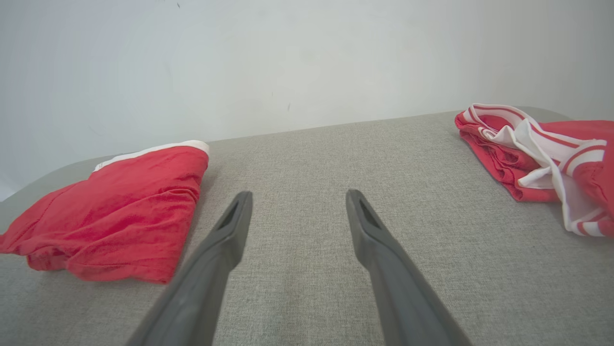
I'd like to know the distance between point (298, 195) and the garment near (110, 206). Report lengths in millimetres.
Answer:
180
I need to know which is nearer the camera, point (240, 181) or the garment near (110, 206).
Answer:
garment near (110, 206)
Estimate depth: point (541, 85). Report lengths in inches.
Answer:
19.7
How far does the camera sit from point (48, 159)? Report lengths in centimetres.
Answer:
71.9
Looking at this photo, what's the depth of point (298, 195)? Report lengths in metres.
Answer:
0.254
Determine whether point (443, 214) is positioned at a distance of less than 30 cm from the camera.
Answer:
yes
